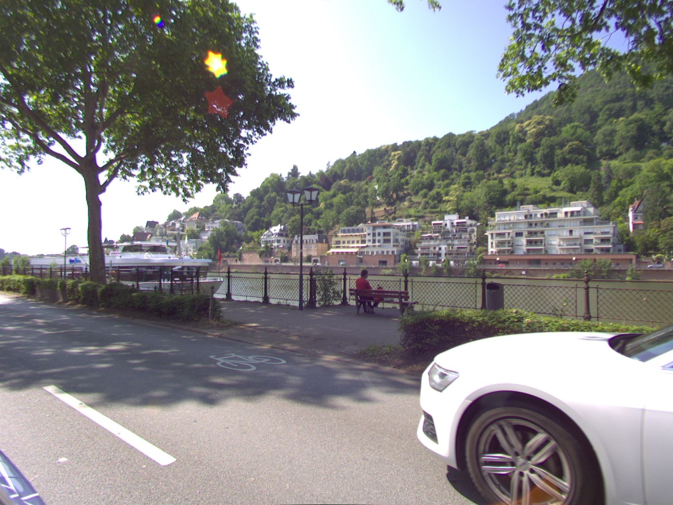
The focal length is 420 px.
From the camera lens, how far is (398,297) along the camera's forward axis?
11.4m

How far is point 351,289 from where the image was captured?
12352 mm

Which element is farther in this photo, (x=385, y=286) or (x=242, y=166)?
(x=242, y=166)

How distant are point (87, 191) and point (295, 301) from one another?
12.4m

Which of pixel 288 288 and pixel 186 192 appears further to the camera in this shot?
pixel 186 192

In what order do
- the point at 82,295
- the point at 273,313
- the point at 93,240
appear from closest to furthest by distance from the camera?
the point at 273,313 < the point at 82,295 < the point at 93,240

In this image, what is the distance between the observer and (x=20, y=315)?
12.7 metres

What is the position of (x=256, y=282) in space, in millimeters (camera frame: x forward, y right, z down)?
(15415, -2967, 1057)

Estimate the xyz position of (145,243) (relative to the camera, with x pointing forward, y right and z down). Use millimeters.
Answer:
(46943, -21544, -962)

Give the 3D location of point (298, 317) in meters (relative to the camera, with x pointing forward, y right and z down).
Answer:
(11.77, -1.09, 1.77)

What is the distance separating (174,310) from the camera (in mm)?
10892

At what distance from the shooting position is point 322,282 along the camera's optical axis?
48.6 feet

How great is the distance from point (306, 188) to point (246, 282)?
4777 millimetres

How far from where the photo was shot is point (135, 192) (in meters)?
27.9

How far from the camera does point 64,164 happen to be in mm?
19648

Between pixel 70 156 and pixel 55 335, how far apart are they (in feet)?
42.2

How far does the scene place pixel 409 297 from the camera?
36.7 ft

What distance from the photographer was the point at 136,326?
10.7 m

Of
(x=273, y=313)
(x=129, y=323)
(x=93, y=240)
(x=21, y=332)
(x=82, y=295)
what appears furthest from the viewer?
(x=93, y=240)

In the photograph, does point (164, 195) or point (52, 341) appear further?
point (164, 195)

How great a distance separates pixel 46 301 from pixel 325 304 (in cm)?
1265

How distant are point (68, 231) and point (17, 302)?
11287mm

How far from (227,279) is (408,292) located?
815 cm
